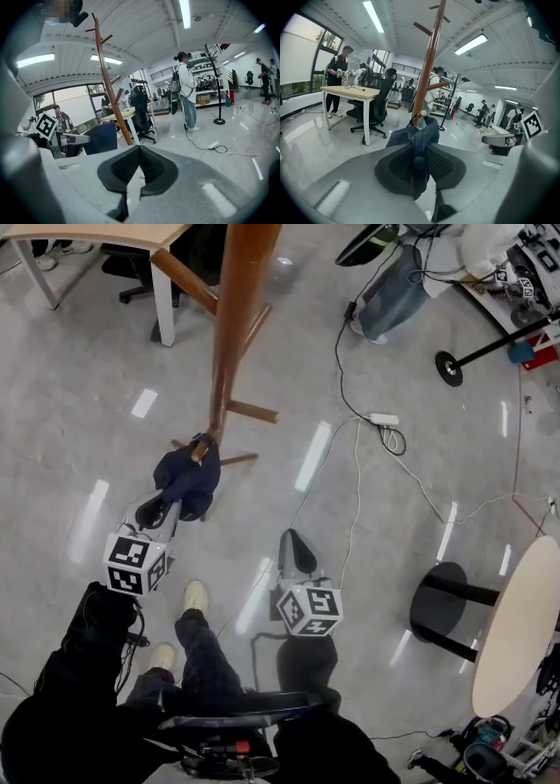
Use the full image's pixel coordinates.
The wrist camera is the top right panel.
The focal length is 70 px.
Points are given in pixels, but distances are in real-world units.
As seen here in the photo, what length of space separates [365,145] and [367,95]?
737 mm

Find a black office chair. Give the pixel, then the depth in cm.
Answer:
(380, 104), 89.0 cm

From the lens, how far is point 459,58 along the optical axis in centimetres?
223.6

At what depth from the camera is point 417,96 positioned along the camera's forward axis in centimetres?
22.5

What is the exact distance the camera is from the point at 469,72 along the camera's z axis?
3003 millimetres

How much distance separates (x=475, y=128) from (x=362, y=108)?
4345mm

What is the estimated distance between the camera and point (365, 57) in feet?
8.231

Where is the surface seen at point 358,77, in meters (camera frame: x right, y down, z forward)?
(-2.128, -1.197, 1.720)

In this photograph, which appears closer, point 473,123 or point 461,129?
point 461,129

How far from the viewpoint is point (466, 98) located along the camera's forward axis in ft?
17.919

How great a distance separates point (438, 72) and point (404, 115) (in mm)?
1684

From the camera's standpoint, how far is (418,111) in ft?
0.776

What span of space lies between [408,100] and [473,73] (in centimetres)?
382.4

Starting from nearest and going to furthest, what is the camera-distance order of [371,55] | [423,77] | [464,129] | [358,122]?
1. [423,77]
2. [358,122]
3. [464,129]
4. [371,55]

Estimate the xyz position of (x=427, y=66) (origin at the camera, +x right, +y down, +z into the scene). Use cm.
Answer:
(2.5, -14.9, 19.5)

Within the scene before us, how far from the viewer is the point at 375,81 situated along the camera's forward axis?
4.832 feet

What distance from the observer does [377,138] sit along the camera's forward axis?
103.9 cm

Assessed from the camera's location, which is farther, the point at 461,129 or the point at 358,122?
the point at 461,129
